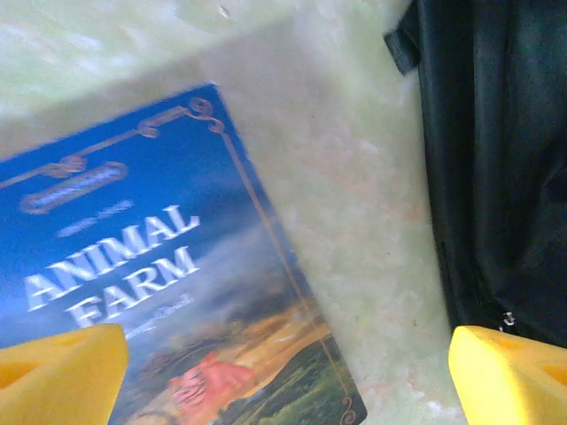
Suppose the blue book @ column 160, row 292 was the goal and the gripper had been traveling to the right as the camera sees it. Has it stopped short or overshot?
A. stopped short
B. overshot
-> B.
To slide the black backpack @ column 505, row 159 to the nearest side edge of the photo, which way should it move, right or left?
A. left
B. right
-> B.
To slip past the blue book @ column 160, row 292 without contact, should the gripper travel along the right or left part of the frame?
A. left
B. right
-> B.
